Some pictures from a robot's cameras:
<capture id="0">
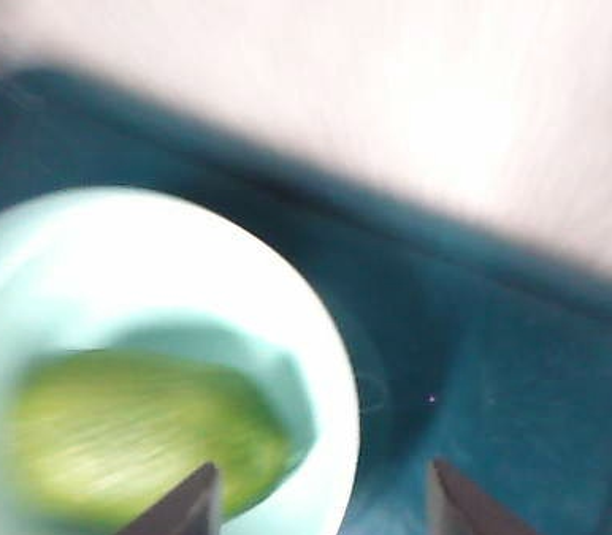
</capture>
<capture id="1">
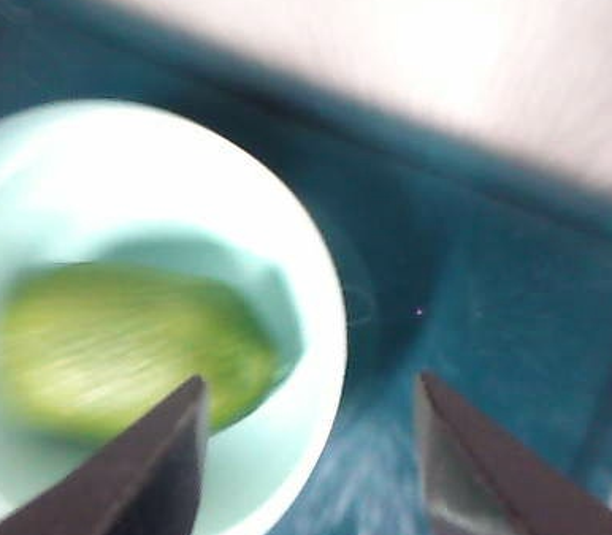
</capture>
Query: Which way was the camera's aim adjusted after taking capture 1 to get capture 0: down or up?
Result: up
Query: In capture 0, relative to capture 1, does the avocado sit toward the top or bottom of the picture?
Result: bottom
